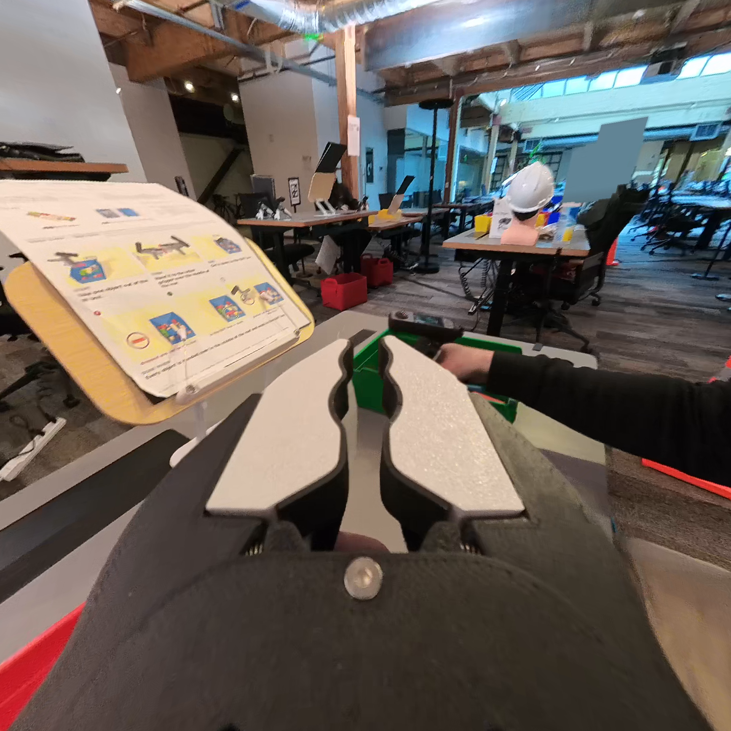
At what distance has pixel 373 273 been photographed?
3696 millimetres

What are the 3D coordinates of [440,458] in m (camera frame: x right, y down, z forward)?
(0.018, 0.022, 0.073)

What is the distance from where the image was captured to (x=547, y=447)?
51.2cm

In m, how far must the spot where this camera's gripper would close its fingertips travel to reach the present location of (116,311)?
0.388

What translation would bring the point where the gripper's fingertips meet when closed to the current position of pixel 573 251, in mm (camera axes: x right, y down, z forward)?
(1053, -567, 1410)

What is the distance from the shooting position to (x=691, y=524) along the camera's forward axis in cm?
110.6

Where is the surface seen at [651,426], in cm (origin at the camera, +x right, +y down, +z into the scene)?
(36.2, 7.7, 38.8)

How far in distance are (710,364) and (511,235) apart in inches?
66.37

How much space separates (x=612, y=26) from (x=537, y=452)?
26.252ft

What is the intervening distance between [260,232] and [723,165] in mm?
7194

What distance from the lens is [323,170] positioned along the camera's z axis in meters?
2.564

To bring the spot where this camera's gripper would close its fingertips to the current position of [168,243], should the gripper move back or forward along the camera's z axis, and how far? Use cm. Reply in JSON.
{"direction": "forward", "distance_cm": 32.4}

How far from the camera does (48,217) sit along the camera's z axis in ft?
1.312

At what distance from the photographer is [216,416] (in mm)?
607

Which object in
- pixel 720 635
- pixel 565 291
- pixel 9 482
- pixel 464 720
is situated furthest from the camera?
pixel 565 291

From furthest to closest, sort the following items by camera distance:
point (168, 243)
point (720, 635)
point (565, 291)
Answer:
1. point (565, 291)
2. point (168, 243)
3. point (720, 635)

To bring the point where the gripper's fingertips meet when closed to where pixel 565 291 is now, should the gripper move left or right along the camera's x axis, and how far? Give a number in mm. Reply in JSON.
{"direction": "right", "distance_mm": 1298}

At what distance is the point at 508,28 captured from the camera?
3.155m

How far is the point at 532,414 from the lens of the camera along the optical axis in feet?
1.917

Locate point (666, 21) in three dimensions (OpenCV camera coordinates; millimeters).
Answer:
(4367, -4992, 4456)

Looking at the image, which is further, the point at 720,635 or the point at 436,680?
the point at 720,635

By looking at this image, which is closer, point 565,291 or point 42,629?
point 42,629

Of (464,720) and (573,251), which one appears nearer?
(464,720)

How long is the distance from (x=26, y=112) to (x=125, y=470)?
4.588m

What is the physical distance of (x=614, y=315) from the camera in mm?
2815

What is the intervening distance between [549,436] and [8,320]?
97.35 inches

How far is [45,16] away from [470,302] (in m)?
4.908
